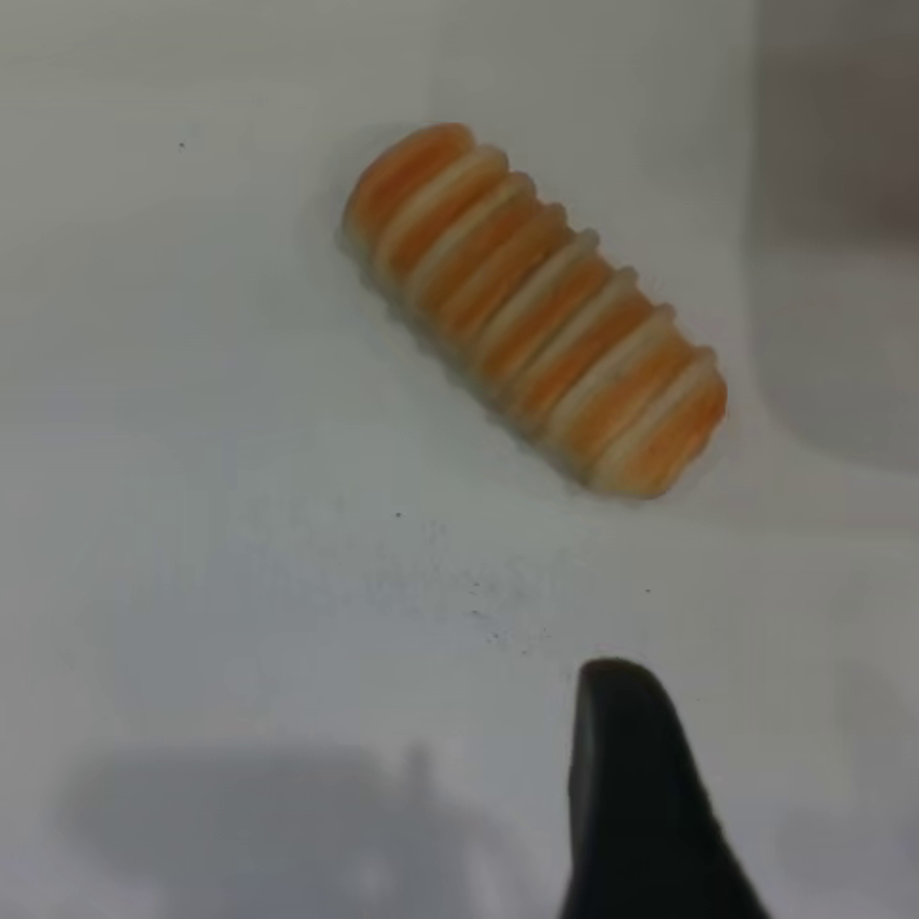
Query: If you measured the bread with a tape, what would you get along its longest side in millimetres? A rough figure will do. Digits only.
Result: 130
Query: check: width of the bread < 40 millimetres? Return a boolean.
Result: false
